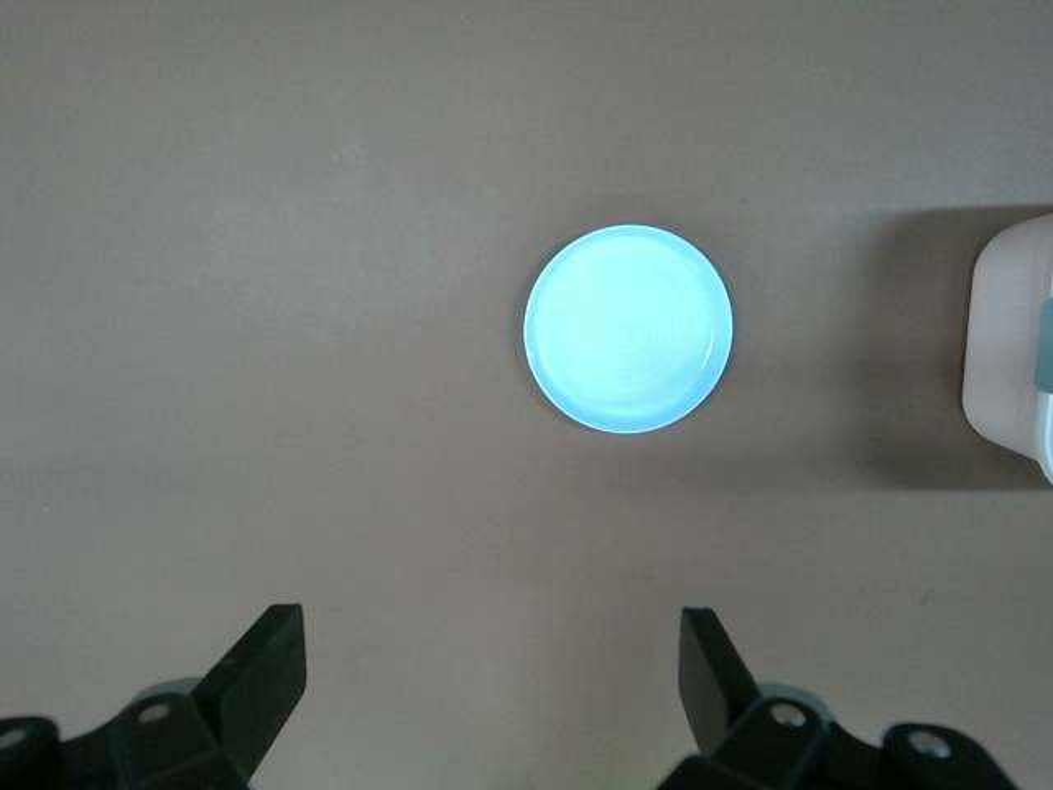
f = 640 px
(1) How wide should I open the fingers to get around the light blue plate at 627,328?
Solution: Approximately 0.184 m.
